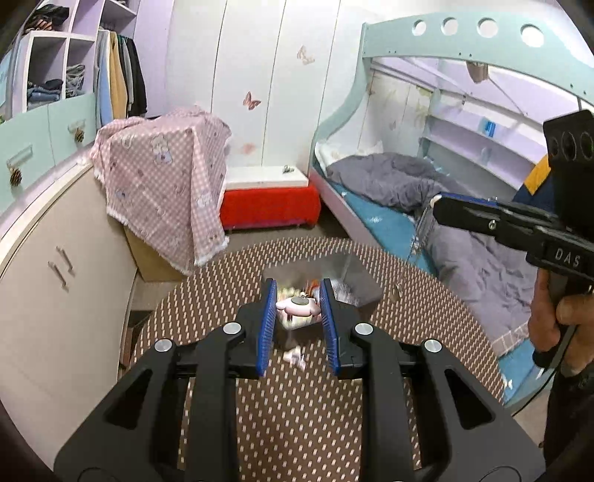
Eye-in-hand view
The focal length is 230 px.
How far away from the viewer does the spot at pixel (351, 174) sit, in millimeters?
Close to 1407 millimeters.
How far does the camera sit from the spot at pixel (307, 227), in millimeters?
Close to 1733 millimeters.
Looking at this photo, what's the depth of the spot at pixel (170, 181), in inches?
About 32.4 inches from the camera.
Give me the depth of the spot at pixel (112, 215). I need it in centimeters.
Estimated at 75.6 centimeters.
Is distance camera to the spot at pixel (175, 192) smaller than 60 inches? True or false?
True
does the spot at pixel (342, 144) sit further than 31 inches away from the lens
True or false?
True
